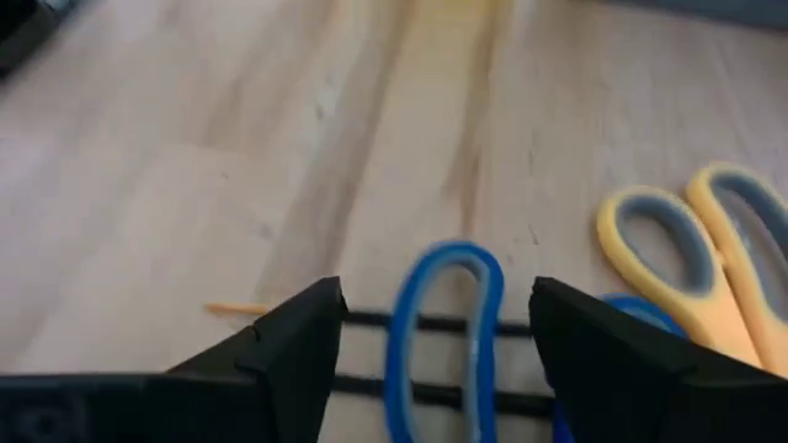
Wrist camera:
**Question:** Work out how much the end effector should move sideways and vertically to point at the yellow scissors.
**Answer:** Correction is 10.1cm right and 1.8cm down.

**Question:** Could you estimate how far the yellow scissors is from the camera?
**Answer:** 13.3cm.

